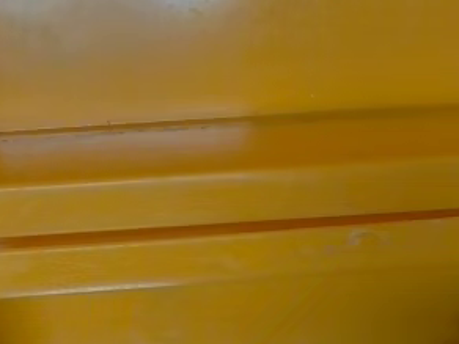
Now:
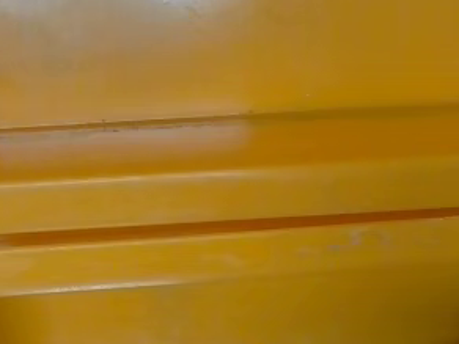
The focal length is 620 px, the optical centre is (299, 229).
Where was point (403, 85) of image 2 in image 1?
[404, 87]
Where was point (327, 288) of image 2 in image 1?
[328, 289]
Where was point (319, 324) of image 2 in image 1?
[320, 325]
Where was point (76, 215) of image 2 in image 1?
[80, 215]
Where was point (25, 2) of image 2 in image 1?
[29, 3]
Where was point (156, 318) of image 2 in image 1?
[157, 319]
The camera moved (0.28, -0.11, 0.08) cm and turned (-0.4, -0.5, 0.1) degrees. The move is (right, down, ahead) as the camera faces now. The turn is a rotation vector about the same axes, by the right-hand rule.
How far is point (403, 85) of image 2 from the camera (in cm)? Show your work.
Match in image 1: (404, 87)
Lens distortion: small
With the camera's turn undone = (404, 87) rotated by (0.4, 0.5, -0.1) degrees = (409, 82)
Shift in x = 409 - 403 = 6 px, too small to triangulate
Estimated depth ≈ 22.6 cm
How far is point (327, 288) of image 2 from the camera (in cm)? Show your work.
Match in image 1: (328, 289)
Lens distortion: small
With the camera's turn undone = (328, 289) rotated by (0.4, 0.5, -0.1) degrees = (334, 285)
Shift in x = 334 - 327 = 7 px, too small to triangulate
Estimated depth ≈ 24.9 cm
